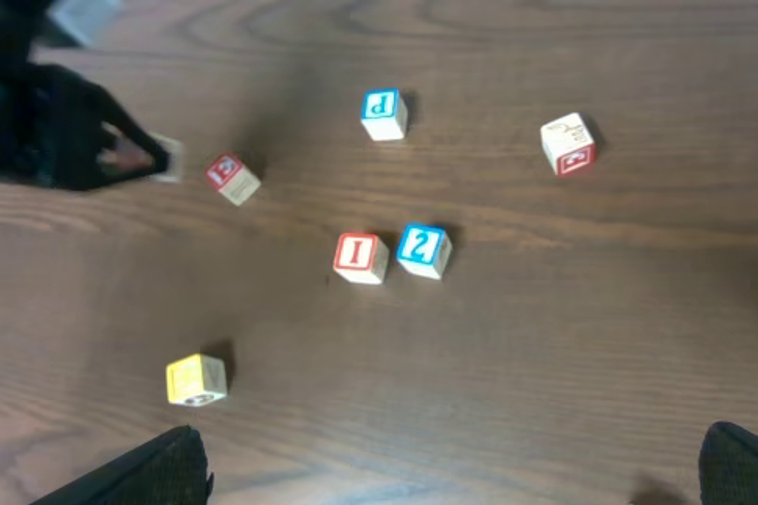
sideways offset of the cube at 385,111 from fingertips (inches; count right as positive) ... -2.1
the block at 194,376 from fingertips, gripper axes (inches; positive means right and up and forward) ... -7.5, -6.0, 9.6
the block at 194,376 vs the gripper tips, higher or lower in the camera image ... higher
